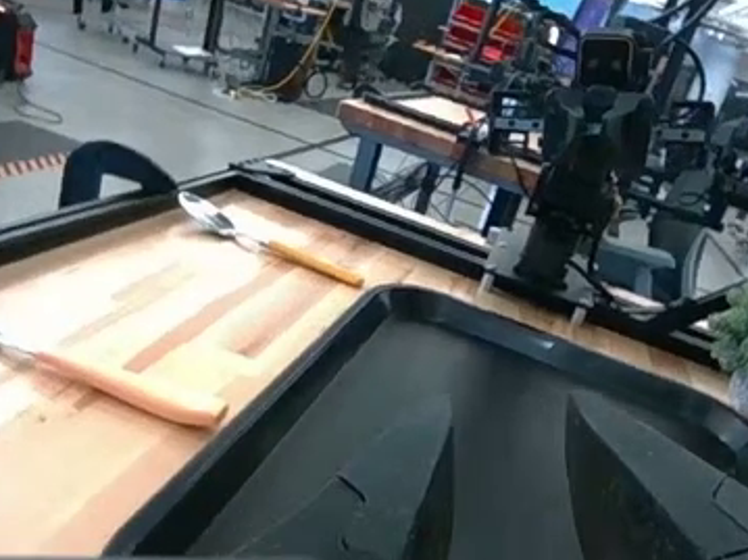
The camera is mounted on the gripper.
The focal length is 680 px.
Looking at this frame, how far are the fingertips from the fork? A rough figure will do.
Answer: 31 centimetres
